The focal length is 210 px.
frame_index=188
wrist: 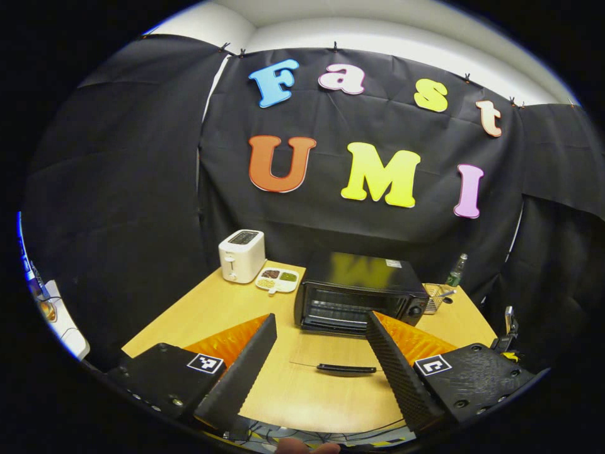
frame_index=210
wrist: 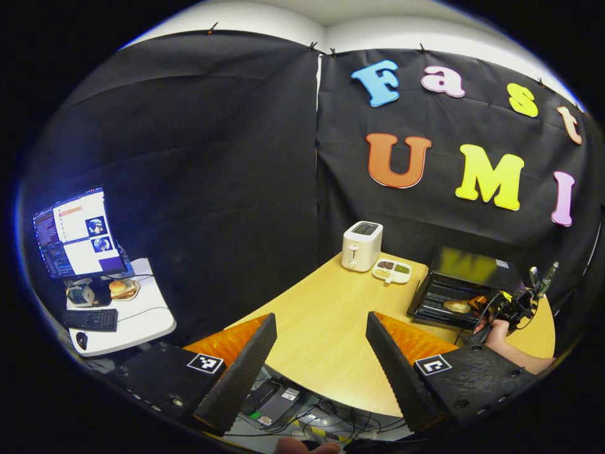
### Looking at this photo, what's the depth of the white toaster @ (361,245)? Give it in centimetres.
66.0 centimetres

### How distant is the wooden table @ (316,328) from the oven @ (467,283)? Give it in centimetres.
39.5 centimetres

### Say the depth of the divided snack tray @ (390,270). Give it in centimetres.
66.9 centimetres

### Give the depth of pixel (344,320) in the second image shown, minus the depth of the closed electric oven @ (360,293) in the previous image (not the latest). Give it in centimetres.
7.5 centimetres

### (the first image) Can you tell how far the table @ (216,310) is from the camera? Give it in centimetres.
50.2 centimetres

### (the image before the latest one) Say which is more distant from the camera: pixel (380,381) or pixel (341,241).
pixel (341,241)

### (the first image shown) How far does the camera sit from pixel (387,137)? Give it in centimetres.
70.4 centimetres

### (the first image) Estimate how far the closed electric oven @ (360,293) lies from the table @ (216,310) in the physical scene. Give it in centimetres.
41.0 centimetres

